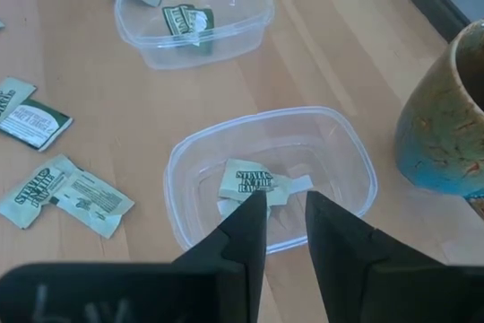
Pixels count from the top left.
Taken left-right from the claw, the small green-white packet @ (35, 124) is located 21 centimeters to the left.
The small green-white packet @ (35, 124) lies at roughly 26 centimeters from the camera.
